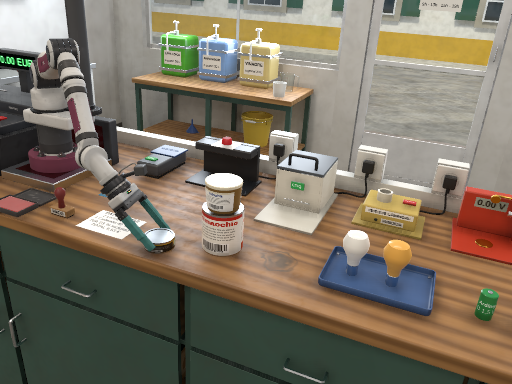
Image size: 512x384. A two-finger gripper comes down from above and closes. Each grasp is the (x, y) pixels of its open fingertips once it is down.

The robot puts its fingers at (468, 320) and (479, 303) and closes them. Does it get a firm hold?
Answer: No

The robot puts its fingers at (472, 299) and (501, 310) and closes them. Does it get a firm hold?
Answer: Yes

